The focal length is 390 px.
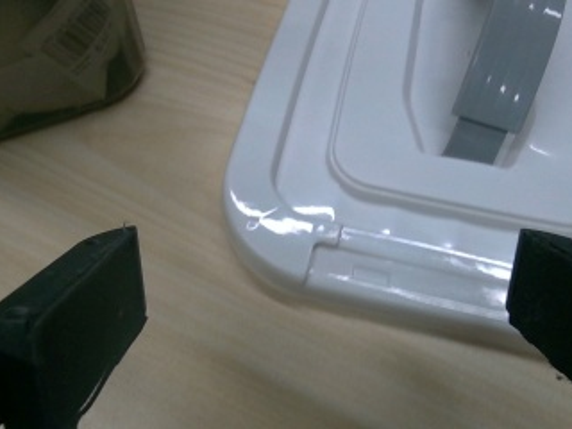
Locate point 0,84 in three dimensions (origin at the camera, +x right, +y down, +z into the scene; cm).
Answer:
(-10.6, -4.8, 14.3)

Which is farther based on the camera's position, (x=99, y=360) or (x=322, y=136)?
(x=322, y=136)

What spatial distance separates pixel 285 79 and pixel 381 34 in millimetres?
58

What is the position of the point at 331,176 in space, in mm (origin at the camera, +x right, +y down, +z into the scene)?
(17, -14, 143)

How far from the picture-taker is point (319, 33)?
0.180m

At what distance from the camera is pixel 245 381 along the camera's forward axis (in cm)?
11.9

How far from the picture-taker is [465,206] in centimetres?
13.2

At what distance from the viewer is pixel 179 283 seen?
0.135 meters

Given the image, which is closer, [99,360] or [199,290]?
[99,360]

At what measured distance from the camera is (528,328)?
0.267 ft

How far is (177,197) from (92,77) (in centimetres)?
6.1

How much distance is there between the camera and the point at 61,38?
13.8 cm

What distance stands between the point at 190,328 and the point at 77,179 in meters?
0.079

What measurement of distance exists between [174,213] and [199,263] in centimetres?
2.3

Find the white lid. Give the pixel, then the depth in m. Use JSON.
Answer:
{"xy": [447, 168], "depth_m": 0.139}

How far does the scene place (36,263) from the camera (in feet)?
0.458

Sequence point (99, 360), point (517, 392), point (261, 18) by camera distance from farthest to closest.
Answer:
point (261, 18), point (517, 392), point (99, 360)

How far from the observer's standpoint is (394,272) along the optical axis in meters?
0.124
